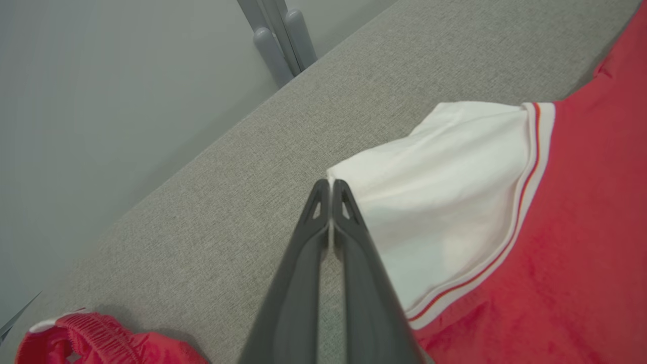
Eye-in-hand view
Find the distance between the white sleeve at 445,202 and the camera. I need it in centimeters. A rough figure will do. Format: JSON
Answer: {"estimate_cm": 16}
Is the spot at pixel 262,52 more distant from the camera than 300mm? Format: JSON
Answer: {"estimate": true}
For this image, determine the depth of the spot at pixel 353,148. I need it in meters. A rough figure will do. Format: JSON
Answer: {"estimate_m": 0.21}
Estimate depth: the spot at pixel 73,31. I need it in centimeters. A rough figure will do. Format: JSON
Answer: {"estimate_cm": 30}
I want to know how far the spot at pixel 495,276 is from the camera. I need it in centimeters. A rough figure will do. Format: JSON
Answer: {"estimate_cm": 15}
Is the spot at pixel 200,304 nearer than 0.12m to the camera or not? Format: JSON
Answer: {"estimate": false}
